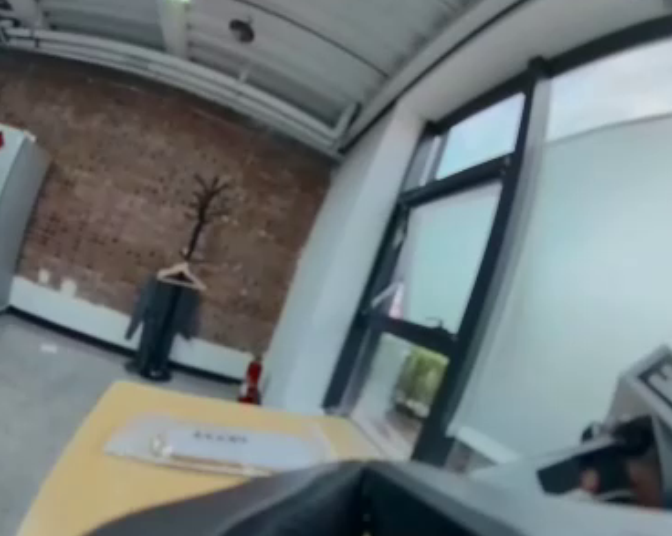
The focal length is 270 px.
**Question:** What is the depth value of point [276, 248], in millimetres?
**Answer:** 2739 millimetres.

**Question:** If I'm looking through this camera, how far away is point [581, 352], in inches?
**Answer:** 23.8 inches.

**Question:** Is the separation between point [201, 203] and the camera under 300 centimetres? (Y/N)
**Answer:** Y.

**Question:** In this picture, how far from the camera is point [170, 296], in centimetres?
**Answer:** 212.7 centimetres.

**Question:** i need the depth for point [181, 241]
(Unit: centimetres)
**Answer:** 243.3 centimetres.

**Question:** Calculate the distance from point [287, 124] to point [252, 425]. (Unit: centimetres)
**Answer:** 276.4 centimetres.

